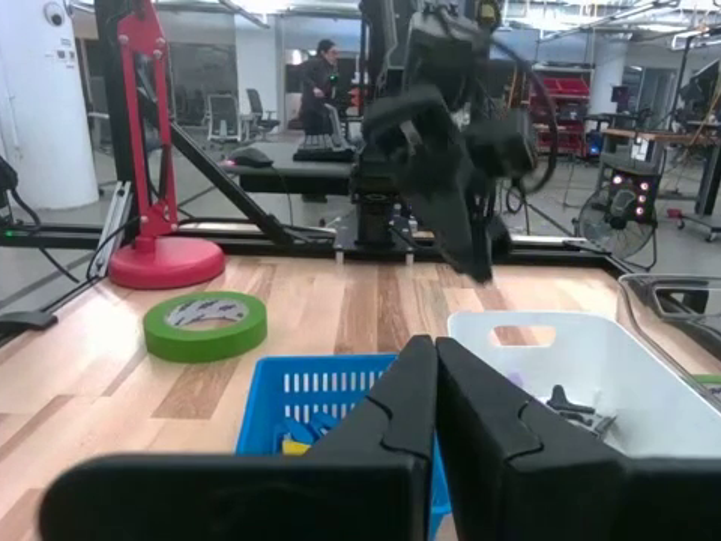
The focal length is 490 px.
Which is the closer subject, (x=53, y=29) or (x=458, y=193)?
(x=458, y=193)

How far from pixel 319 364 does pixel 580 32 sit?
4369 millimetres

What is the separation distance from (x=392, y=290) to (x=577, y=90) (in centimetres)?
397.5

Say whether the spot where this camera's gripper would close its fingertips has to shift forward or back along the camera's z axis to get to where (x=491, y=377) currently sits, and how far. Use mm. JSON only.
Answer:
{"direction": "back", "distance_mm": 29}

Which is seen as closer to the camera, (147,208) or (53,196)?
(147,208)

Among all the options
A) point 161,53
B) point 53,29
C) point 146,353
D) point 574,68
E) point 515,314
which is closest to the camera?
point 515,314

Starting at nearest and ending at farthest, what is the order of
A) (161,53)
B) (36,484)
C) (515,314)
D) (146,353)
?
(36,484) < (515,314) < (146,353) < (161,53)

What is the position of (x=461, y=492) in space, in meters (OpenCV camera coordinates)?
(0.017, 0.036, 0.079)

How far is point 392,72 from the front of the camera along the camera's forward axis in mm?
458

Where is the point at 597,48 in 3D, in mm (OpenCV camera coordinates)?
(1914, -1791, 3818)

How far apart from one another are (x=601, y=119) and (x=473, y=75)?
385.1cm

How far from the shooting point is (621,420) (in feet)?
1.166

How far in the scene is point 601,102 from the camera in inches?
153.75

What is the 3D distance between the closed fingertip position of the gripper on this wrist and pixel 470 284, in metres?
0.574

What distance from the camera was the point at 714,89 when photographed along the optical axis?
130.20 inches

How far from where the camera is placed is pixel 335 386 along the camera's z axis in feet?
1.214

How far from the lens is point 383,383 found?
0.079 metres

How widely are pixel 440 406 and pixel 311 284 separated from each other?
571mm

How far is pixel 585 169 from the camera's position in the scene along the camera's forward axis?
403.8 centimetres

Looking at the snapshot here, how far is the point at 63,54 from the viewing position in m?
3.367

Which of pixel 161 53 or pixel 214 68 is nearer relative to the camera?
pixel 161 53

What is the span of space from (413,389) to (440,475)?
0.666ft

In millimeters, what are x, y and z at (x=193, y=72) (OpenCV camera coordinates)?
(-1318, -1561, 3940)

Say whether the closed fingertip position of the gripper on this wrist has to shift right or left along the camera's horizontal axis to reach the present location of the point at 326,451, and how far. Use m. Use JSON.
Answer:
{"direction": "left", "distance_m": 0.021}

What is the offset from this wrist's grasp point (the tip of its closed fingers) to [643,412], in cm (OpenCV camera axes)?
(18.2, 8.1, 22.1)

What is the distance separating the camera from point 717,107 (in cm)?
333.6

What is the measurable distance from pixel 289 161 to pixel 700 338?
0.969 metres
